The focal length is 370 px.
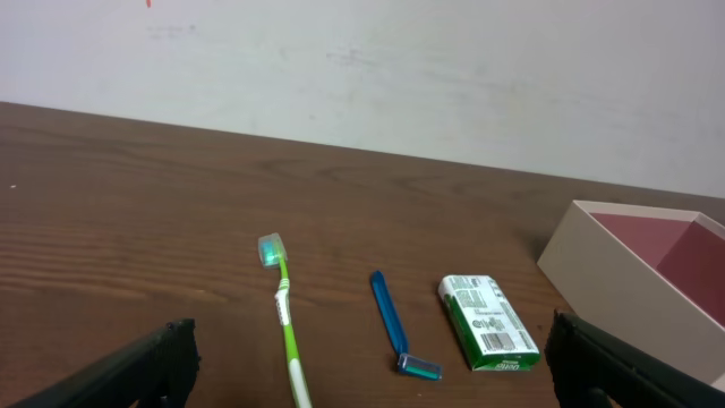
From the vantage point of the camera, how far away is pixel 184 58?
512mm

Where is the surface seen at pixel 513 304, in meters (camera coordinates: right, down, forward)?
(0.150, 0.100, 0.372)

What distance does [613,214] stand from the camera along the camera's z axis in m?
0.411

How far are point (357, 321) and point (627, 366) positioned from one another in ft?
0.848

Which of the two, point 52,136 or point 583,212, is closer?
point 583,212

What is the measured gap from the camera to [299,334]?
290 millimetres

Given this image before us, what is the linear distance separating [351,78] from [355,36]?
0.194 ft

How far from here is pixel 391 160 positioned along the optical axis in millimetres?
613

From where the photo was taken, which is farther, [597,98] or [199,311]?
[597,98]

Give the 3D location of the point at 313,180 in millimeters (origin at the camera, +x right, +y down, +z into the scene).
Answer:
(-71, -33, 502)

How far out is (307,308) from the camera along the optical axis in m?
0.314

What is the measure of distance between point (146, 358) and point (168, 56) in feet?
1.793

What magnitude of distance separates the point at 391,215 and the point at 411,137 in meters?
0.208

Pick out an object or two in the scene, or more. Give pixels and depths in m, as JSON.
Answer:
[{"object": "blue razor", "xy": [391, 323], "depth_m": 0.309}, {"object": "small green-white packet", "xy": [487, 323], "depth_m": 0.303}, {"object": "green toothbrush", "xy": [286, 317], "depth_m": 0.291}]

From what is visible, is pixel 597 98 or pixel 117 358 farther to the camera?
pixel 597 98

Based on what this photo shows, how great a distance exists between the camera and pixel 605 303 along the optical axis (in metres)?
0.341

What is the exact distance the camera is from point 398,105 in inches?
23.18

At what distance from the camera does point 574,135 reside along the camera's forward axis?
0.660 m
